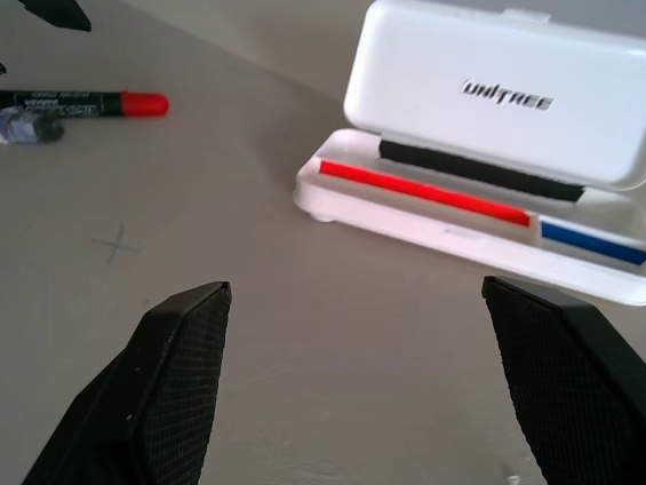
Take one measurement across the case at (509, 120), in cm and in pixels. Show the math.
Physical span ≈ 13.1 cm
Opposite edges: (474, 258), (536, 19)
Span in pixels = sqrt((536 - 474)^2 + (258 - 19)^2) = 247 px
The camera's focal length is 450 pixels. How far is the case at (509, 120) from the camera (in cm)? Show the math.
Distance = focal length * physical span / span in pixels = 450 * 13.1 / 247 = 23.9 cm
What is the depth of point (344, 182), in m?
0.280
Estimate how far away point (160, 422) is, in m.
0.063
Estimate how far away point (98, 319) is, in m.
0.212
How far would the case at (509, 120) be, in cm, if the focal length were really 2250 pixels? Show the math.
Distance = focal length * physical span / span in pixels = 2250 * 13.1 / 247 = 119.3 cm
